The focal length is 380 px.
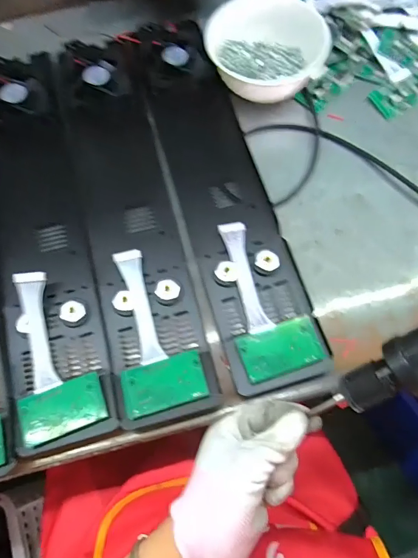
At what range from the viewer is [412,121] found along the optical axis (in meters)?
0.48

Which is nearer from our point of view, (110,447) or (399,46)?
(110,447)

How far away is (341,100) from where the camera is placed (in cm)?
49.2

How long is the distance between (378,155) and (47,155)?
0.40 meters

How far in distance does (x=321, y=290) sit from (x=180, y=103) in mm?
286

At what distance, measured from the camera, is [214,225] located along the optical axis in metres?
0.42

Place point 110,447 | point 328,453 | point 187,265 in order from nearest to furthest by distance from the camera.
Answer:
1. point 110,447
2. point 187,265
3. point 328,453

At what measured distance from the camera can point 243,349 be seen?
0.37 metres

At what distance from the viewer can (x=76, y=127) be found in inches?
18.29

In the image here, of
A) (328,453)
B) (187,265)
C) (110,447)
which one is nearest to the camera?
(110,447)

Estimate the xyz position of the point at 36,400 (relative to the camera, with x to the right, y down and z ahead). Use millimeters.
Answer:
(-160, 113, 357)

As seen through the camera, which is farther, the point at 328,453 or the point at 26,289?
the point at 328,453

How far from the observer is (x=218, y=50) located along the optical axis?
0.49 meters

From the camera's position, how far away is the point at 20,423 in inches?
13.87

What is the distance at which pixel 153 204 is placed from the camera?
0.44m

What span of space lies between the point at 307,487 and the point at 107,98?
0.54 meters

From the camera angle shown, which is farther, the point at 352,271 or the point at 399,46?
the point at 399,46

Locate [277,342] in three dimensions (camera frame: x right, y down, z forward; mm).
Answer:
(65, 60, 365)

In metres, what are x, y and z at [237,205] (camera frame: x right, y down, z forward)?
(0.032, -0.082, 0.425)

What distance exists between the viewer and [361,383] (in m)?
0.26

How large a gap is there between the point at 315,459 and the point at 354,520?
0.271 ft

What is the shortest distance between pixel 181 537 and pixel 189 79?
0.49m

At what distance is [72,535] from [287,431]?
337 mm
